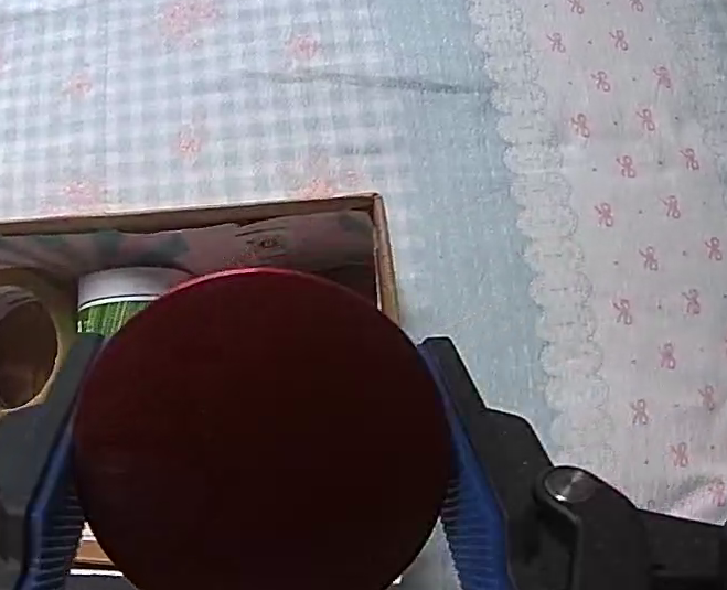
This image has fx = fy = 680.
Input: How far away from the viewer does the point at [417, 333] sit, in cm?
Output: Approximately 39.7 cm
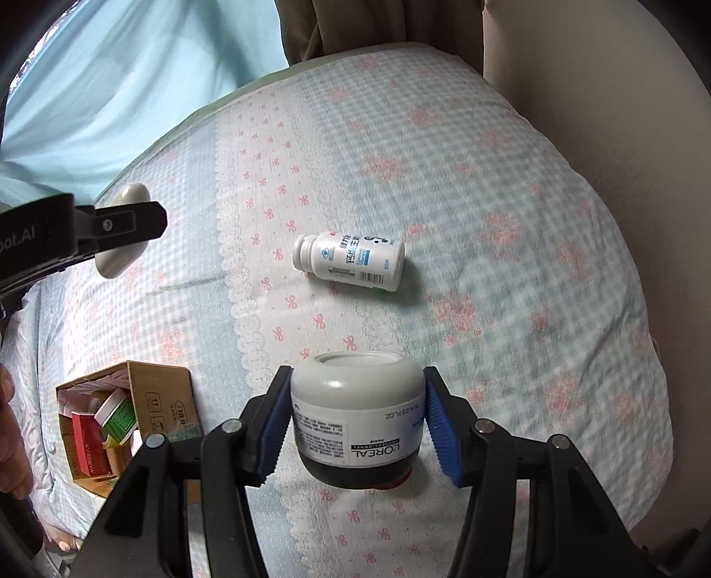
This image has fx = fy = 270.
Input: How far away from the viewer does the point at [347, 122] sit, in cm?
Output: Approximately 34.0 cm
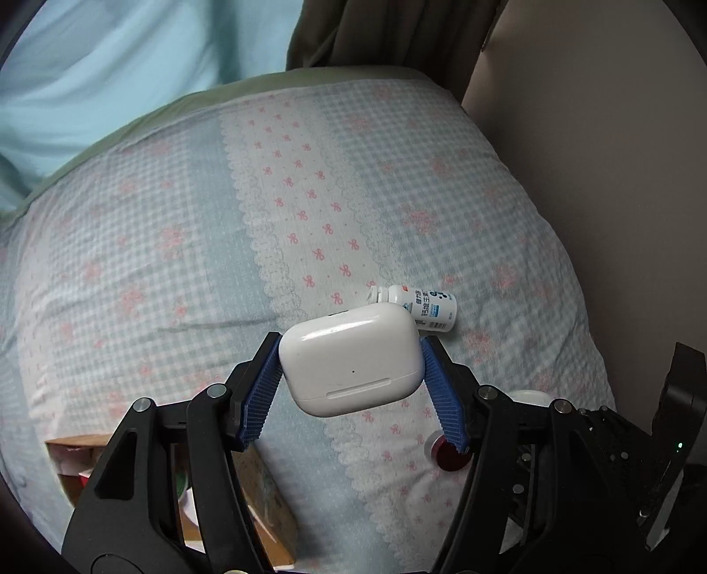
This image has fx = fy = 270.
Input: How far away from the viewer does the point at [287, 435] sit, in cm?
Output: Approximately 27.5 cm
